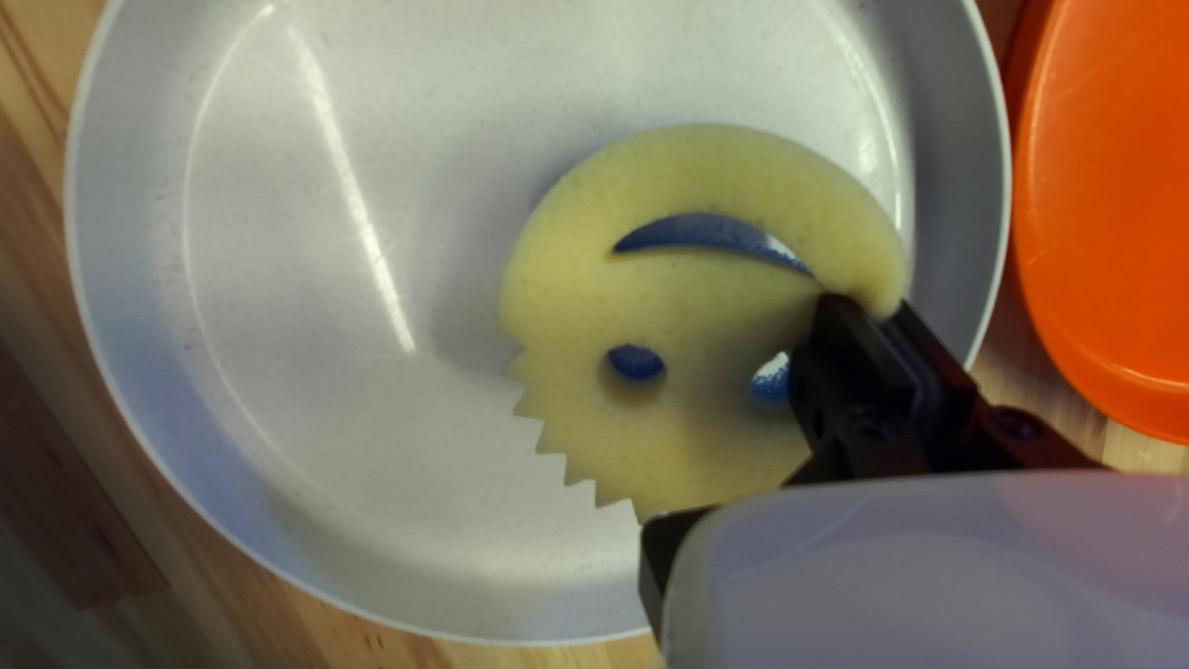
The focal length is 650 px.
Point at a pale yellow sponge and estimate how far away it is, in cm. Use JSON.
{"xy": [675, 445], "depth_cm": 16.6}
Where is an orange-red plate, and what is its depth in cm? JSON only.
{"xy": [1100, 54], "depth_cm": 19.0}
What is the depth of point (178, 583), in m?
0.23
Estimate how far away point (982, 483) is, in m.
0.08
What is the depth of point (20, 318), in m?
0.19
